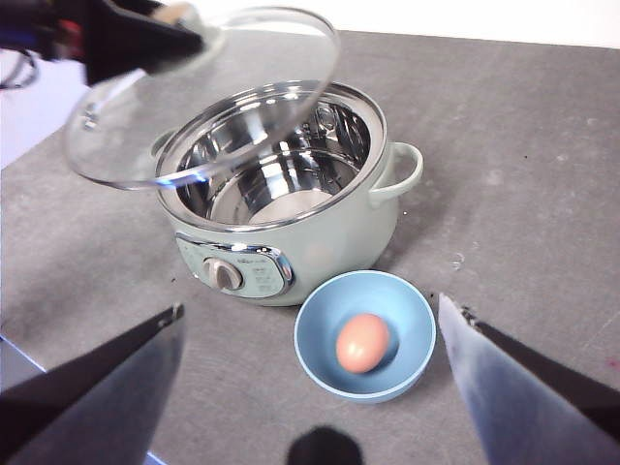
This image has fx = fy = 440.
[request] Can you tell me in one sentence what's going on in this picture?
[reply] A dark robotic gripper holds a clear lid above an open, pale green electric pot, with a small bowl holding an egg-shaped object in front of it on a grey surface.
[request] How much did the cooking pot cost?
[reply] I can't tell the pot's price from the photo.
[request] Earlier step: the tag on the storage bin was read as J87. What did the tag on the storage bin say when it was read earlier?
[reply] The tag on the storage bin read J87.
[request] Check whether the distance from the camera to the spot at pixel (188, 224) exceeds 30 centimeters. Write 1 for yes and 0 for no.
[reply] 1
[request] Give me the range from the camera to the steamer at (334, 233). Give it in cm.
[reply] 38.2 centimeters.
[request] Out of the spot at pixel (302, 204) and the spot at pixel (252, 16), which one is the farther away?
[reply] The spot at pixel (302, 204).
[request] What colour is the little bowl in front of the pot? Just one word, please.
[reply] Blue
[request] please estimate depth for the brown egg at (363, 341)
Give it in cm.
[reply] 38.0 centimeters.
